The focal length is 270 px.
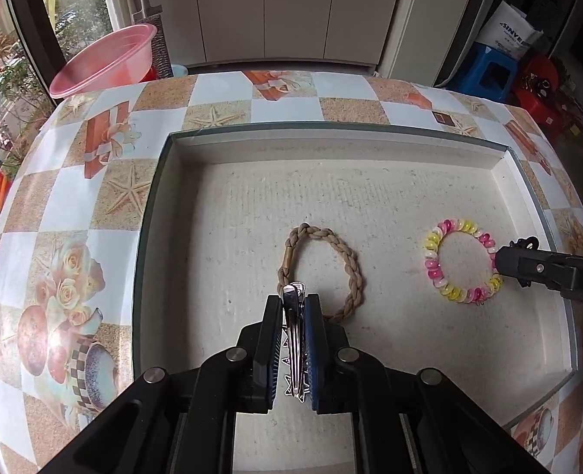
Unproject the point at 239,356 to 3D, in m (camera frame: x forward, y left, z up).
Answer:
(0.072, 0.015, -0.035)

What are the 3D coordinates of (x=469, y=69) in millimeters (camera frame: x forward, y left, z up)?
(967, -942, 881)

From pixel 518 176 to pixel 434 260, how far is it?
13.3 centimetres

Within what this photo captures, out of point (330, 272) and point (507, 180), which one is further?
point (507, 180)

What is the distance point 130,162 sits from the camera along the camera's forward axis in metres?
0.185

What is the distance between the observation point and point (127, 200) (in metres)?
0.171

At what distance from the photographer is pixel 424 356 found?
133mm

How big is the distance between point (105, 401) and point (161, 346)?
0.064 meters

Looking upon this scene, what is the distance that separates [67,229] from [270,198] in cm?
16.3

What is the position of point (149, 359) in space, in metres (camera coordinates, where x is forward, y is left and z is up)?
(0.109, 0.070, -0.061)

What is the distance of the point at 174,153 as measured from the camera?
0.161m

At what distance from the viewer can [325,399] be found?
61 millimetres

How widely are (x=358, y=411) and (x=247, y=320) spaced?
0.318 ft

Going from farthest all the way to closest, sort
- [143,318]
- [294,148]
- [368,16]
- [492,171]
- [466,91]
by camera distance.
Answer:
[466,91]
[368,16]
[492,171]
[294,148]
[143,318]

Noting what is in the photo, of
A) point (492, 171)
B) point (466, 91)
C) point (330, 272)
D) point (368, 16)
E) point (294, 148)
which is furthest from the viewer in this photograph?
point (466, 91)

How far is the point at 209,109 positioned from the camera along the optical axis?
8.58 inches

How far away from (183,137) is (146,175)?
0.052 meters

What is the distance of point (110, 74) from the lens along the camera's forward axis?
476mm

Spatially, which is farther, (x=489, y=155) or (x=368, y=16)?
(x=368, y=16)

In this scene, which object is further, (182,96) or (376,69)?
(376,69)

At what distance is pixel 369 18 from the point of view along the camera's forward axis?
34.09 inches

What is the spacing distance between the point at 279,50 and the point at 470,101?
1.093 meters

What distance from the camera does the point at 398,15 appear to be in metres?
0.798
